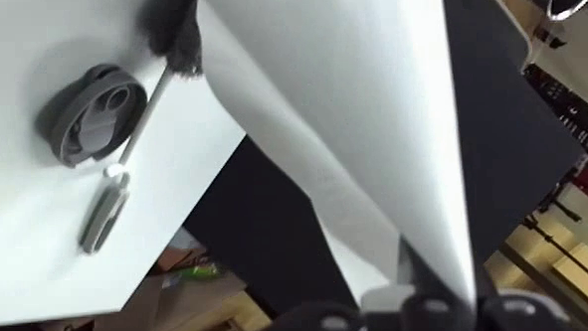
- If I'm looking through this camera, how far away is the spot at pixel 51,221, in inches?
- 25 in.
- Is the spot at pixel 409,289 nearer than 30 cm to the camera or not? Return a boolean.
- true
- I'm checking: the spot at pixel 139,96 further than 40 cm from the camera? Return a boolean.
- true
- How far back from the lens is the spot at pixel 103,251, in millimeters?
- 744 mm, roughly.
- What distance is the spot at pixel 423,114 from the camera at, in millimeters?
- 141 mm from the camera.
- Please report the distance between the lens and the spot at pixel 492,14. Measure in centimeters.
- Roughly 95 cm.
